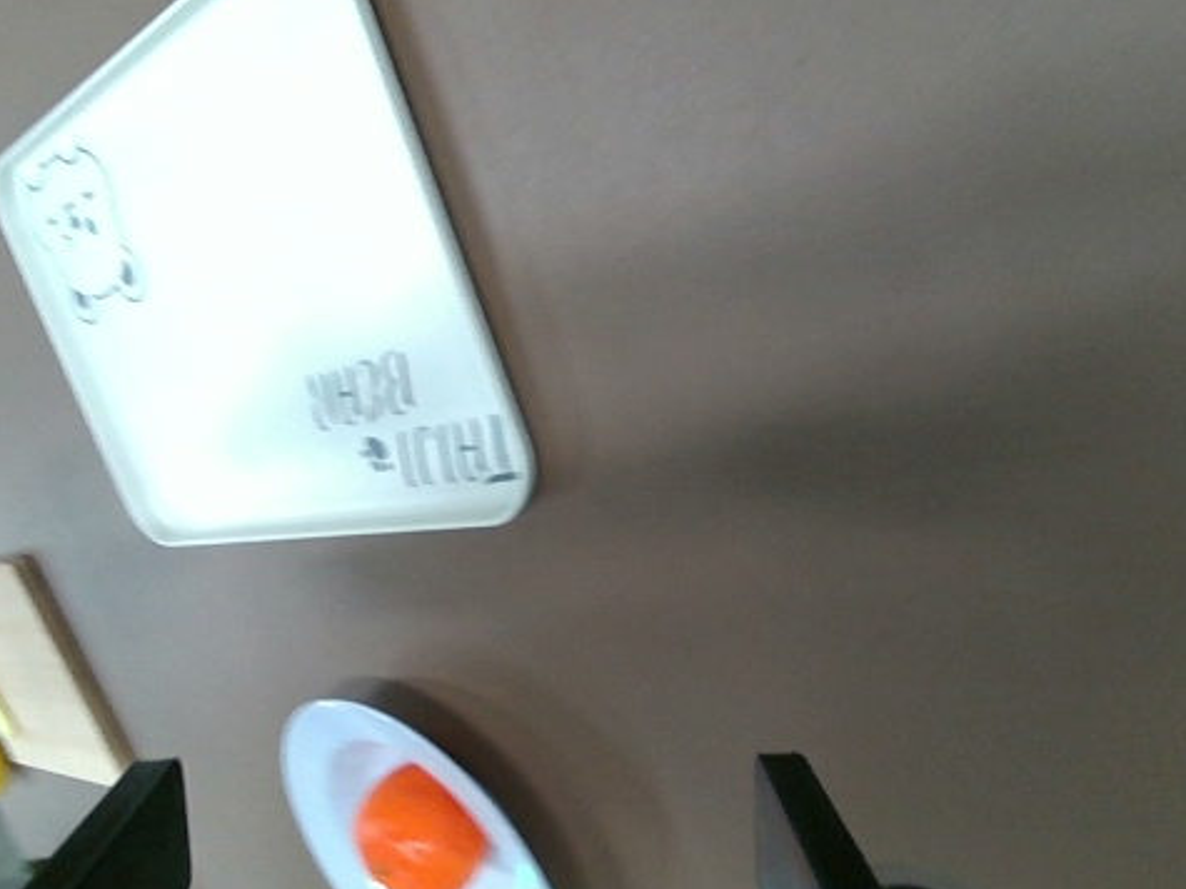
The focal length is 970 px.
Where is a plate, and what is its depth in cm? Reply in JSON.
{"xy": [223, 221], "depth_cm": 49.0}
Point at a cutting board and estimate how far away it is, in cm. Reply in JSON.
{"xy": [46, 707], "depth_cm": 96.7}
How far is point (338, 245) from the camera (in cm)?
44.1
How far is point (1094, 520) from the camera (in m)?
0.281
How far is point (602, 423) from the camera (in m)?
0.387
